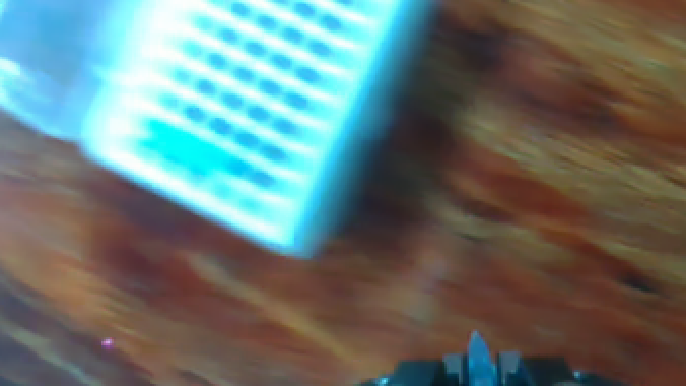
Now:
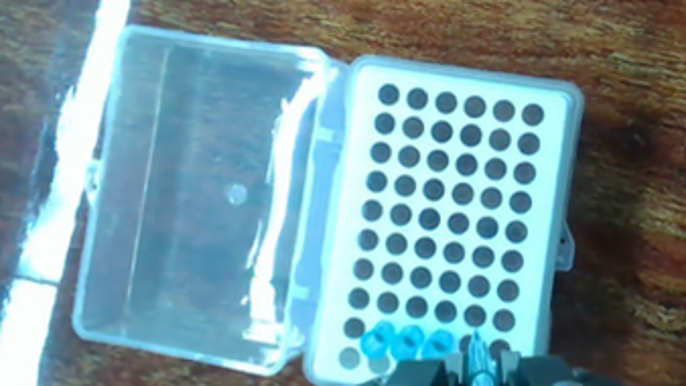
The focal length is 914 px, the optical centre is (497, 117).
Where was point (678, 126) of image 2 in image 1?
[526, 49]
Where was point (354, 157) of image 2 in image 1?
out of view
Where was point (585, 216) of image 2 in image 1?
[413, 105]
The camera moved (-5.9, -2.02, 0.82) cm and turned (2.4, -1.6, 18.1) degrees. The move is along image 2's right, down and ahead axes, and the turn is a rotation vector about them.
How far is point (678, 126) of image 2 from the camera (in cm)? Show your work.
Match in image 1: (526, 49)
Lens distortion: small
Corrected for the turn = (526, 49) rotated by (-2.4, 1.6, -18.1) degrees = (535, 77)
Parallax in x = 535 − 678 = -143 px
Pixels from centre = 535 − 497 = 38 px
Depth = (focal length × move right − pixels from centre × move ahead) / parallax = (914 × (-5.9) − 38 × 0.82) / (-143) = (-5392.6 − 31.16) / (-143) = -5423.76 / (-143) = 37.9 cm
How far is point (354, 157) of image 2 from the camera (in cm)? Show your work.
Match in image 1: out of view, so can't triangulate
Depth ≈ 32.6 cm
